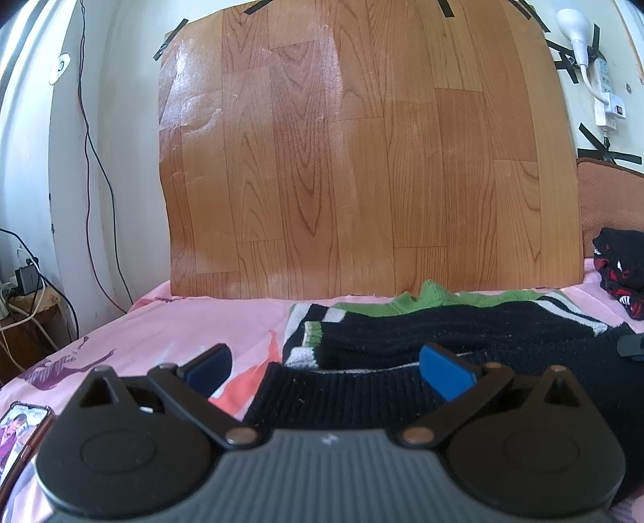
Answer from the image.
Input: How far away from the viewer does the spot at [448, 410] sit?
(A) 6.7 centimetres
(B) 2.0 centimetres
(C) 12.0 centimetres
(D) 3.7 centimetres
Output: A
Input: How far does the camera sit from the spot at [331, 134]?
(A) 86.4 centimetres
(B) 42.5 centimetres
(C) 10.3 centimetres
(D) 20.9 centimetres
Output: B
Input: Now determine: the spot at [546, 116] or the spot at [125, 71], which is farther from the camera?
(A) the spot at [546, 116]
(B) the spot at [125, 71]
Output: B
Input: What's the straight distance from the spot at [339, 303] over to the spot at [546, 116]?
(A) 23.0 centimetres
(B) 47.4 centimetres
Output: B
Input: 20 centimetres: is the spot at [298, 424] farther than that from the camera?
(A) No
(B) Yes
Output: A
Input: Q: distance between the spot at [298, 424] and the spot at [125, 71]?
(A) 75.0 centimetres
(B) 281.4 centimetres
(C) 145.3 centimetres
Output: A
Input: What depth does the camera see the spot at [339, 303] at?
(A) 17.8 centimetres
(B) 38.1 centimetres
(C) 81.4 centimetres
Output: B
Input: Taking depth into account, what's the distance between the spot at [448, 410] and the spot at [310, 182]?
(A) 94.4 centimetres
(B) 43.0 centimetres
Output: B
